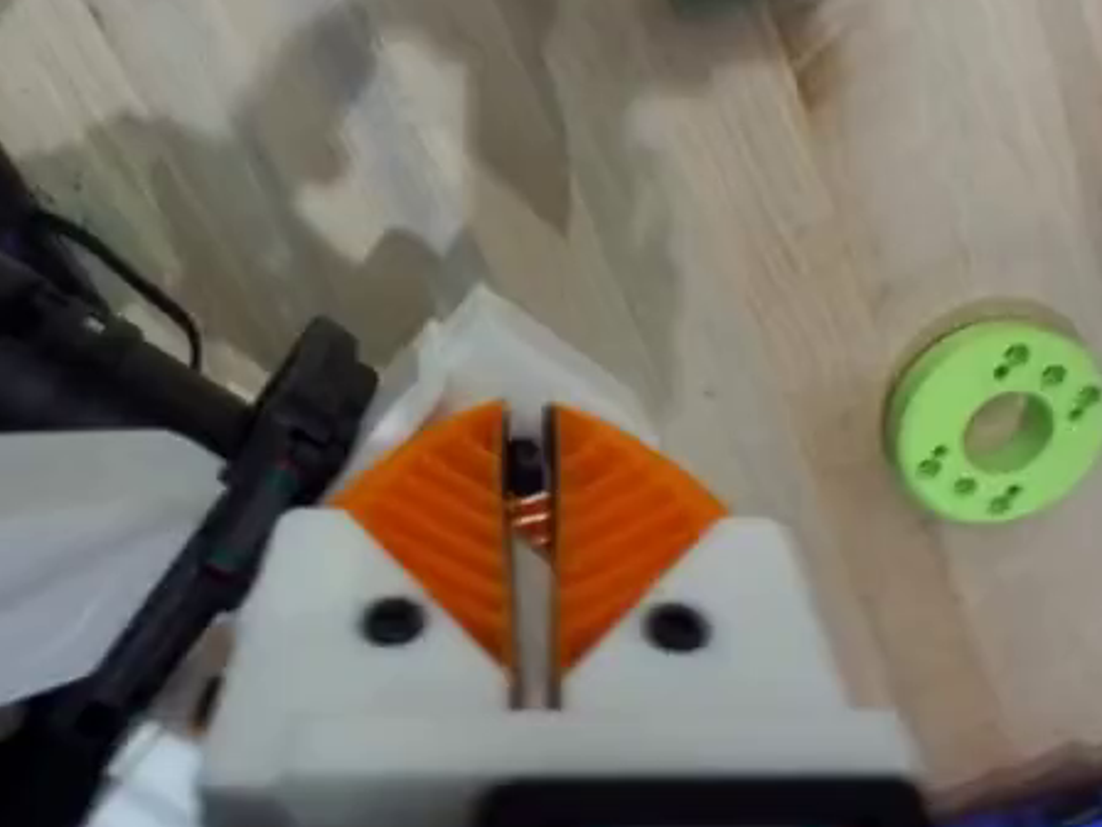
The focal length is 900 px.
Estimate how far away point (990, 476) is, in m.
0.382
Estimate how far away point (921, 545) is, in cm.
41.7
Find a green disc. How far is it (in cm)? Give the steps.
Position in the image: (1002, 402)
Opposite edges: (897, 471), (1100, 370)
Span in the image = √((1100 − 897)² + (471 − 370)²) = 227 px
True span ≈ 8.9 cm
Distance from the camera = focal length × true span ÷ span in the image = 900 × 8.9 ÷ 227 = 35.3 cm
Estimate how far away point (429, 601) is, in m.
0.140
